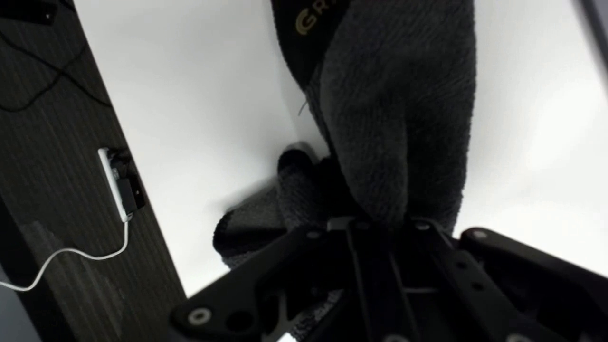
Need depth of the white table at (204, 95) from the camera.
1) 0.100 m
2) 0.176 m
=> 2)
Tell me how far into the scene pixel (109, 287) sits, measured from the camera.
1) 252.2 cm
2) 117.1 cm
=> 2)
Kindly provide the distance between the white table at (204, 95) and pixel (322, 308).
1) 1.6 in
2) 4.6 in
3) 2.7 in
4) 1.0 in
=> 2)
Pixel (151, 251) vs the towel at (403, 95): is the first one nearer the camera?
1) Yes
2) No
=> 2)
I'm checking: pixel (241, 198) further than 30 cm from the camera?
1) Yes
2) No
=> 2)
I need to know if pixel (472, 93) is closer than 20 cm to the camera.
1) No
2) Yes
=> 2)
